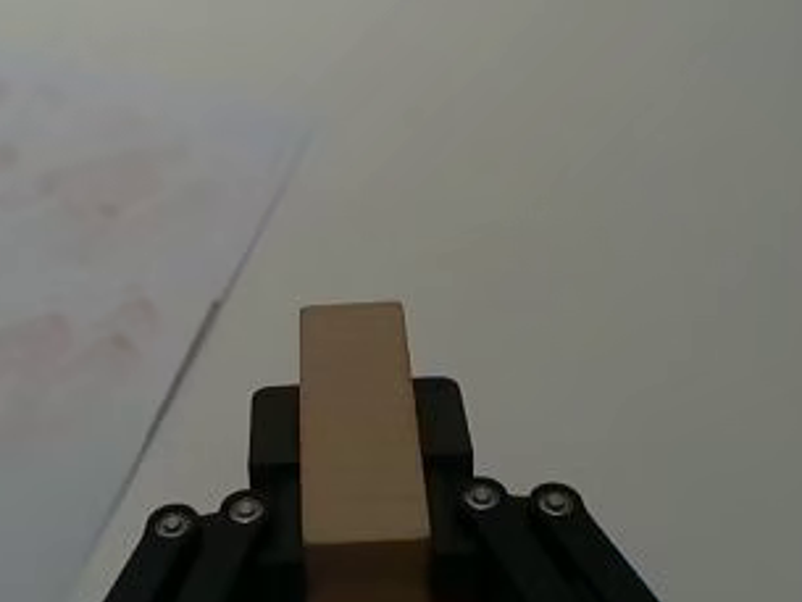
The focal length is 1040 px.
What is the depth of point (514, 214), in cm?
26.9
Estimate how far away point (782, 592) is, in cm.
19.2
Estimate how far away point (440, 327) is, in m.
0.240
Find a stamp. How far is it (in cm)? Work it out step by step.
Location: (358, 387)
Edges: (301, 468), (422, 463)
Span in the image = sqrt((422 - 301)**2 + (468 - 463)**2) = 121 px
Physical span ~ 1.8 cm
Depth = focal length * physical span / span in the image = 1040 * 1.8 / 121 = 15.5 cm
